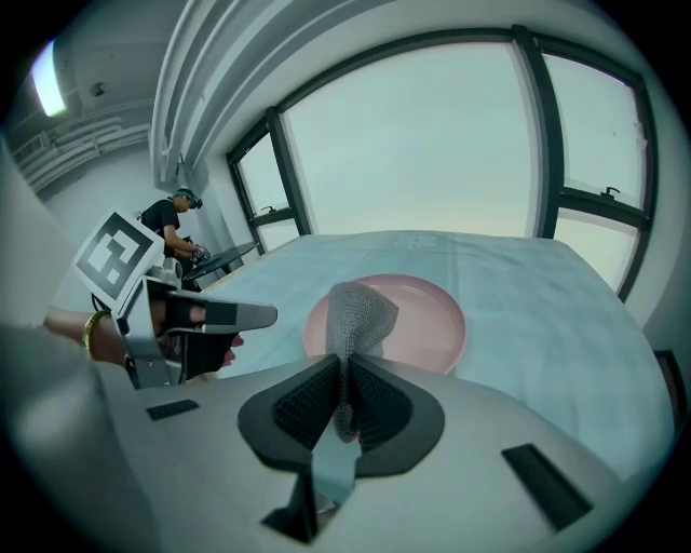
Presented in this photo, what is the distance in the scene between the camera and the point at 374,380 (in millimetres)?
74

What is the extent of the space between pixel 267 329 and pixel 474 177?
1080 millimetres

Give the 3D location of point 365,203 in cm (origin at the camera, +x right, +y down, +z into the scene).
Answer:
(14.4, -47.4, 104.4)

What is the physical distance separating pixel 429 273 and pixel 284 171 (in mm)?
1318

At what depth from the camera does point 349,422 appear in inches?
3.62

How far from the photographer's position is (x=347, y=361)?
97 millimetres

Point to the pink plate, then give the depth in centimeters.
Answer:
(422, 319), 24.9 centimeters

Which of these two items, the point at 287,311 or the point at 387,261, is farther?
the point at 387,261

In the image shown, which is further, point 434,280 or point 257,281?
point 257,281

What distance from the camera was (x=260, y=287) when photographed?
0.49m

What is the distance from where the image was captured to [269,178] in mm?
1354

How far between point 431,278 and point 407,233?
0.36 m

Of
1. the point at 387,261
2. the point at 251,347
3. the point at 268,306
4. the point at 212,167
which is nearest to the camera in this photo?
the point at 268,306

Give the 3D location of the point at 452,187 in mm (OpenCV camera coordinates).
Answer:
(585, -464, 718)

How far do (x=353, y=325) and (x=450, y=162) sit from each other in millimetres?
991

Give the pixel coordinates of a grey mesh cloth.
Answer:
(361,314)

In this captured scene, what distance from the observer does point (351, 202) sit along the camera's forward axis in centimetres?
109.2

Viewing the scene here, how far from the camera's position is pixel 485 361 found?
15.9 cm

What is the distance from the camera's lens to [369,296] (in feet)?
0.39
